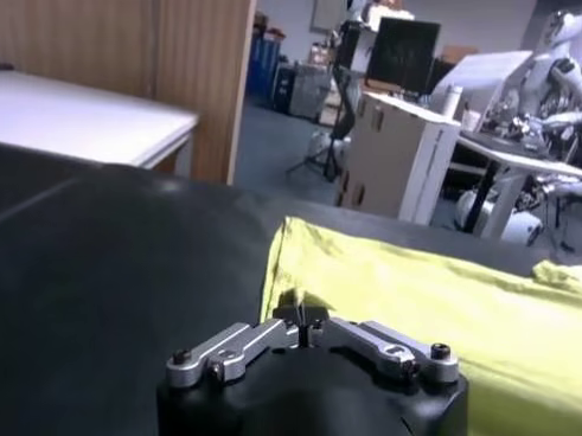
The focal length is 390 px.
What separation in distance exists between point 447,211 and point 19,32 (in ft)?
10.223

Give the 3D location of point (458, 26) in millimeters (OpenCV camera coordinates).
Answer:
(2794, -3200, 6523)

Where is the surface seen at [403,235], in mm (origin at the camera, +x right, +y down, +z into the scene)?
(152, 23, 528)

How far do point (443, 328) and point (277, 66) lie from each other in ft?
22.528

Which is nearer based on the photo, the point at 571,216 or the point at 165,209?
the point at 165,209

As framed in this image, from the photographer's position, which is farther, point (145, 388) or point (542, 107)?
point (542, 107)

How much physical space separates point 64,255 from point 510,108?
3212mm

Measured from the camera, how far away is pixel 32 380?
0.714ft

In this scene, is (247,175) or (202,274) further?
(247,175)

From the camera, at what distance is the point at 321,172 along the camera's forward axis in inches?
146.43

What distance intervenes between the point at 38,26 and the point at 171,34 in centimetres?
41.0

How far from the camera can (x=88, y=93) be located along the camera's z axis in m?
1.008

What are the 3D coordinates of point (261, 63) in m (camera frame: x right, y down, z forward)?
(-0.522, -2.697, 6.774)

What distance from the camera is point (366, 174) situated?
155.8 cm

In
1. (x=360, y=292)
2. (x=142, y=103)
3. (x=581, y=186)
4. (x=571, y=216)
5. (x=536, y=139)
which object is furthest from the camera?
(x=571, y=216)

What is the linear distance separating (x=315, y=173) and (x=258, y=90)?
3870mm

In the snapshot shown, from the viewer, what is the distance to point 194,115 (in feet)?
3.336

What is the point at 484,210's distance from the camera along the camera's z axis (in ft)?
9.139

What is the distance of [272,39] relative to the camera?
658.4 cm

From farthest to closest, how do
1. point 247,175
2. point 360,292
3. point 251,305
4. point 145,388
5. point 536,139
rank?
1. point 247,175
2. point 536,139
3. point 360,292
4. point 251,305
5. point 145,388

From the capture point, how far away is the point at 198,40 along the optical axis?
3.480 feet

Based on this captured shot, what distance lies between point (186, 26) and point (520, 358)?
1.133m

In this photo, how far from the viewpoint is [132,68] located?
1261mm
